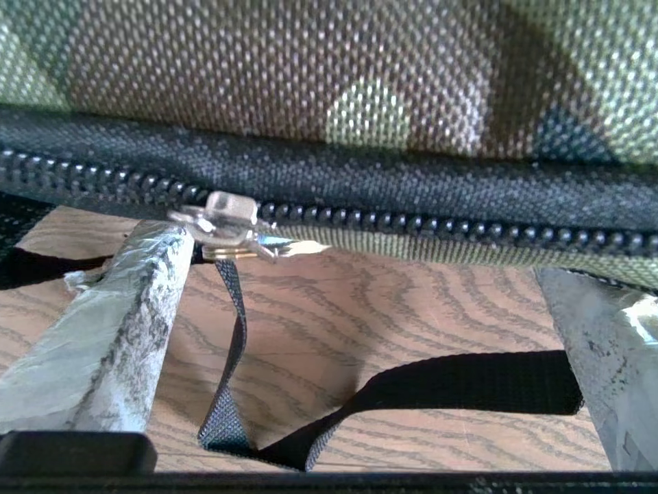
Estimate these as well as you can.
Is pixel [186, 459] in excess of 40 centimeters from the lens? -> No
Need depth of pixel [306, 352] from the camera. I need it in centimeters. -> 23.5 centimeters
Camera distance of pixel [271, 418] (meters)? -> 0.246 meters
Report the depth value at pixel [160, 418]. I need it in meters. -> 0.262 meters
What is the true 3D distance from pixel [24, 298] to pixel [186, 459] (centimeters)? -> 14.1 centimeters
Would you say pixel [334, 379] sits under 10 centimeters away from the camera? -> No
